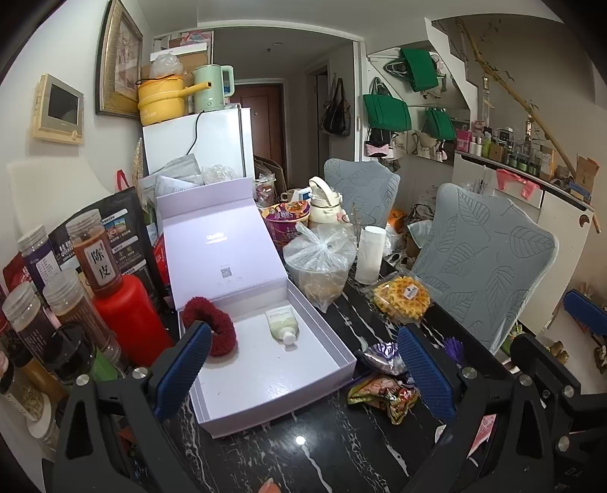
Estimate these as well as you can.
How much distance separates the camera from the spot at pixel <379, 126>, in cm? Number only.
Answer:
166.5
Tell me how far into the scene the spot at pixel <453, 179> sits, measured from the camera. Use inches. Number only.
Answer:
58.3
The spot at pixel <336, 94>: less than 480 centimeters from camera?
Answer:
yes
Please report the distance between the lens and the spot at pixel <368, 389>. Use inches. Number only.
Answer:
10.4
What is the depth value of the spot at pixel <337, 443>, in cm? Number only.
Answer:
23.0
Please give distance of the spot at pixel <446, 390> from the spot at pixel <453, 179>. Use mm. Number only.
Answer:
1932
